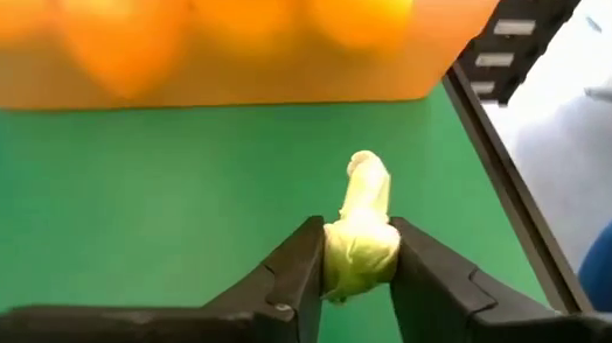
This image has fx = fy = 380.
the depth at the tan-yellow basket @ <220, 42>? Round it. Approximately 0.17 metres
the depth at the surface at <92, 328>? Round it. Approximately 0.03 metres
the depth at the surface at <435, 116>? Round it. Approximately 0.22 metres
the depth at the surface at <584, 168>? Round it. Approximately 1.28 metres
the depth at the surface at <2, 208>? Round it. Approximately 0.16 metres
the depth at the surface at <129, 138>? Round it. Approximately 0.18 metres
